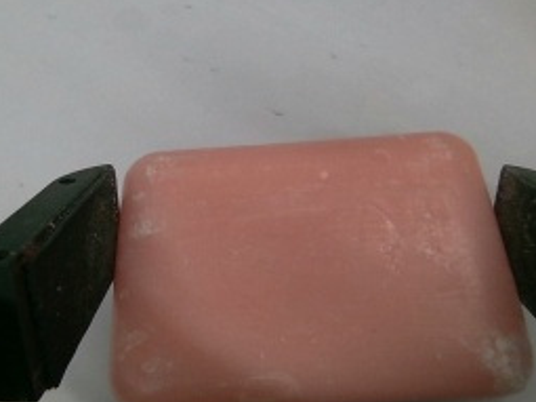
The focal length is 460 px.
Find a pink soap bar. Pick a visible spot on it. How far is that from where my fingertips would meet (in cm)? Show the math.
Where the fingertips would meet: at (302, 199), depth ≈ 11.2 cm
Pink soap bar: at (314, 283), depth ≈ 7.6 cm
Forward = object depth - fingertip depth = 7.6 - 11.2 = -3.6 cm
Right of the fingertips ≈ -0.1 cm
Down from the fingertips ≈ 1.2 cm
Straight-line distance = sqrt(forward^2 + right^2 + down^2) = sqrt((-3.6)^2 + (-0.1)^2 + 1.2^2) = 3.8 cm
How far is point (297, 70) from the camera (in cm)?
14.2
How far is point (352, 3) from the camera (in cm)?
15.2
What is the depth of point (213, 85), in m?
0.14
